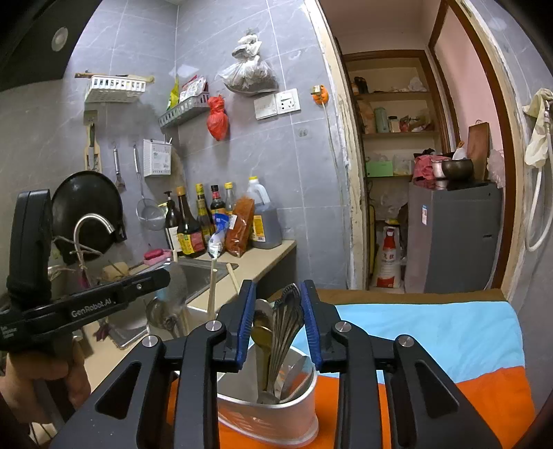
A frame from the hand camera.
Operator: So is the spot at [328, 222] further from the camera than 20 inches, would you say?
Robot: Yes.
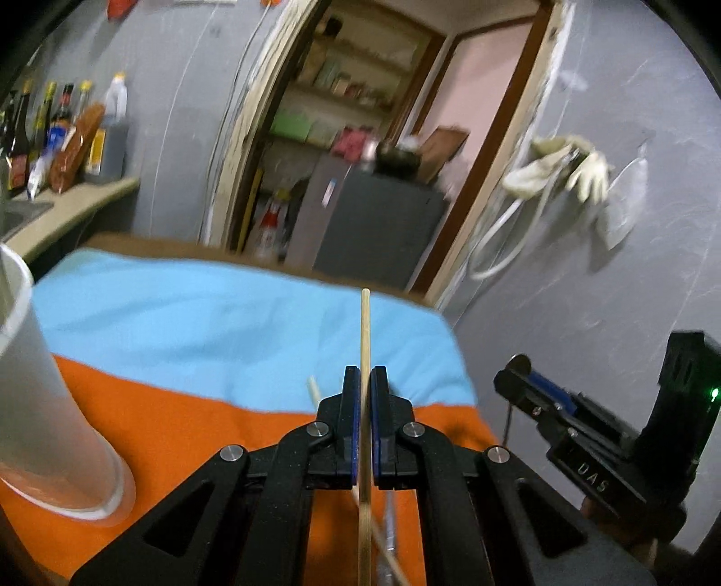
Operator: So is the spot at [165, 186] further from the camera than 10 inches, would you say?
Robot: Yes.
